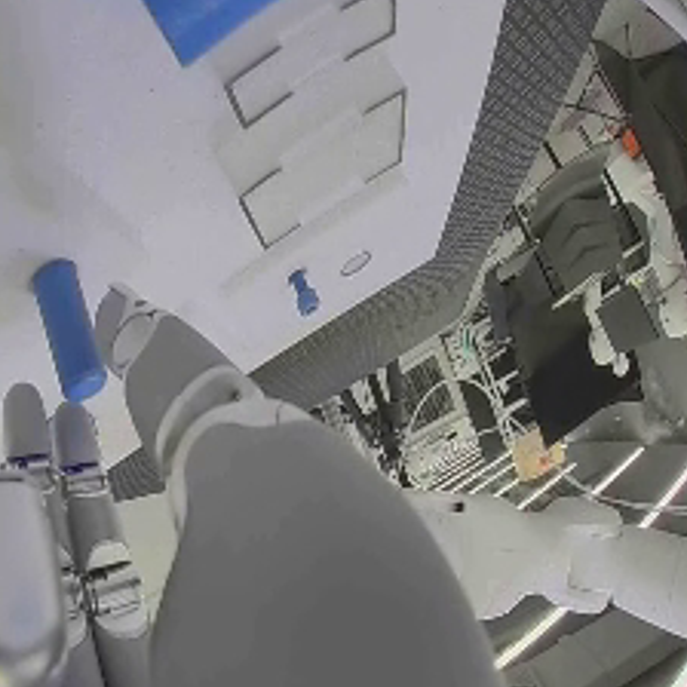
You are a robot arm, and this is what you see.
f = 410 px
Point to a peg.
<69, 329>

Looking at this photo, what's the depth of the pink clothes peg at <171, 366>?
I can't see the pink clothes peg here.

